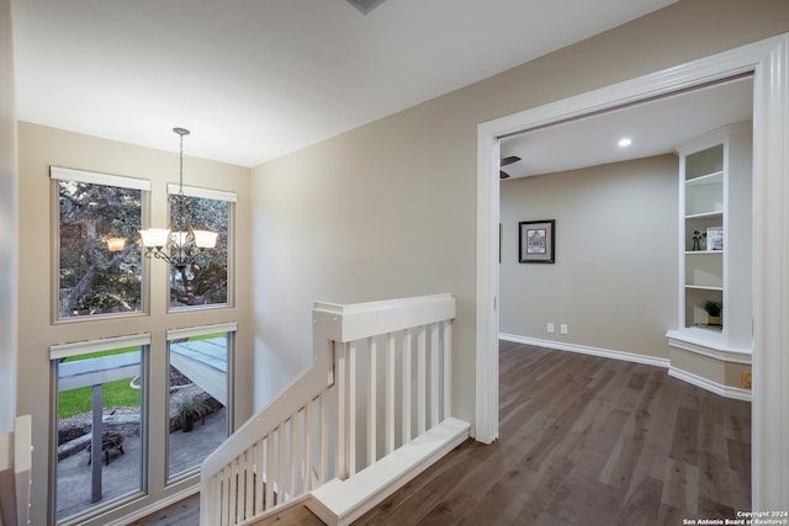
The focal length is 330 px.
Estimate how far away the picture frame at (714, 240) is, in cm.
337.7
